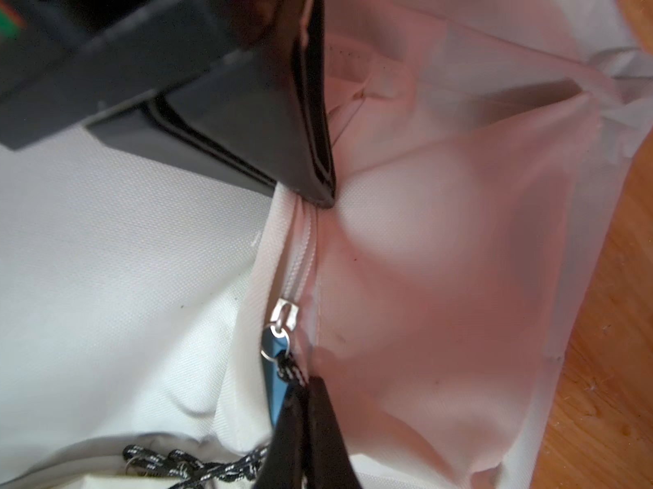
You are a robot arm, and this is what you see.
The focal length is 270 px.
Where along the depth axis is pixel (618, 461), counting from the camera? 23.6 cm
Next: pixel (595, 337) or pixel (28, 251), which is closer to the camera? pixel (28, 251)
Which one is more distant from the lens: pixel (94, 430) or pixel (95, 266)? pixel (94, 430)
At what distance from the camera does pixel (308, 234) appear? 11.5 cm
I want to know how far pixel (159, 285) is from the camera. 10.8 cm
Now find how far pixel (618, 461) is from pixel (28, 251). 40.1 cm
